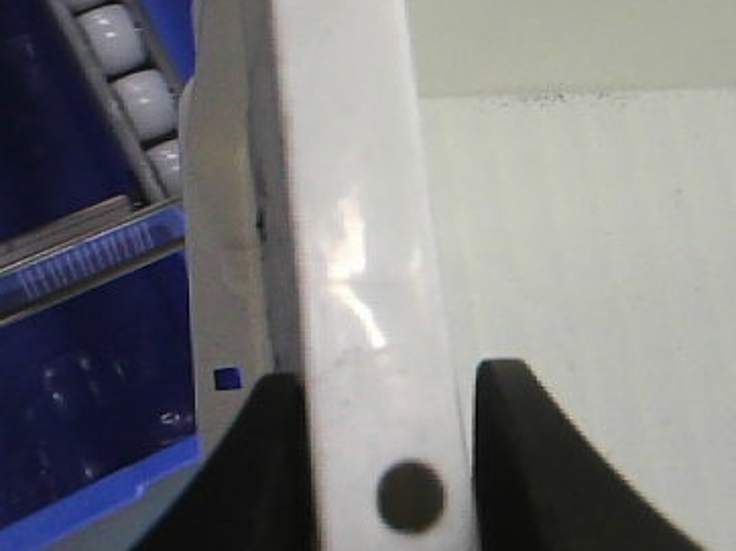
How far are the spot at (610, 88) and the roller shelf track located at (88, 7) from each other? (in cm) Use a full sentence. distance from the spot at (610, 88) to the roller shelf track located at (88, 7) is roughly 23.6 centimetres
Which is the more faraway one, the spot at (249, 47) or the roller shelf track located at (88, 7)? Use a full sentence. Between the spot at (249, 47) and the roller shelf track located at (88, 7), the object deeper in the scene is the roller shelf track located at (88, 7).
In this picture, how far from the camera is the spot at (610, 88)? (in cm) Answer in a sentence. The distance from the camera to the spot at (610, 88) comes out to 34.5 centimetres.
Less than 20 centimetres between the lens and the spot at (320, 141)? Yep.
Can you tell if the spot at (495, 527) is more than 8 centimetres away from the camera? Yep.
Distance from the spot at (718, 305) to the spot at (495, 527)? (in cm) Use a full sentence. The spot at (718, 305) lies at a distance from the spot at (495, 527) of about 25.2 centimetres.
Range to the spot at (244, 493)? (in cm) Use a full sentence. From the lens, the spot at (244, 493) is about 9.0 centimetres away.
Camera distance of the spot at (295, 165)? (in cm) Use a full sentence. From the viewpoint of this photo, the spot at (295, 165) is 10.1 centimetres away.
